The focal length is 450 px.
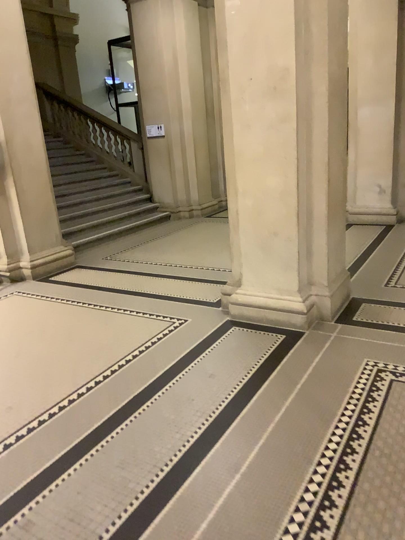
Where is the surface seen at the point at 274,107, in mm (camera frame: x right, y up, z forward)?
(542, 1168, 3338)

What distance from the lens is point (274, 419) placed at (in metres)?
2.54

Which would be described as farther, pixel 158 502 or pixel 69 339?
pixel 69 339

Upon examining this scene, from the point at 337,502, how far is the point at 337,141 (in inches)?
108

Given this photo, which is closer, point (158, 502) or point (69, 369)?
point (158, 502)

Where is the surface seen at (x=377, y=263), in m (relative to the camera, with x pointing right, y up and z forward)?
(1.92, 0.00, 4.88)

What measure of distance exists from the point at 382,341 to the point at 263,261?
1097 millimetres

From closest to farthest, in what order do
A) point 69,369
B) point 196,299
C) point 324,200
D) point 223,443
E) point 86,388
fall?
1. point 223,443
2. point 86,388
3. point 69,369
4. point 324,200
5. point 196,299

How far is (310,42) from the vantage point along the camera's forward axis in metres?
3.22

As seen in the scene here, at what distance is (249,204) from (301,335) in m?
1.13

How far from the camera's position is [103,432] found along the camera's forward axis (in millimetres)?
2555

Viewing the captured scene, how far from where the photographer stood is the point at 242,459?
2.24m

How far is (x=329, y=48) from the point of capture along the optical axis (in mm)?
3242

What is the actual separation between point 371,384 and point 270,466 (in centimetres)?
98

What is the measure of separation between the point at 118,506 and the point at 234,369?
131cm

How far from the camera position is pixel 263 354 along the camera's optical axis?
129 inches

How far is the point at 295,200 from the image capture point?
3.56 metres

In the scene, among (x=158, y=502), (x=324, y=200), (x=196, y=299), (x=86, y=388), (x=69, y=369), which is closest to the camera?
(x=158, y=502)

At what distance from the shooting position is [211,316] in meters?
4.11

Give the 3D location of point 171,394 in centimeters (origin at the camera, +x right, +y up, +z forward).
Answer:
(-20, -84, 288)

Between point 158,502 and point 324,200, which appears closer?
point 158,502

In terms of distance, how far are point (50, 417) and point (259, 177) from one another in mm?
2280

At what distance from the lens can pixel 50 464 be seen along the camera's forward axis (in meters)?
2.32
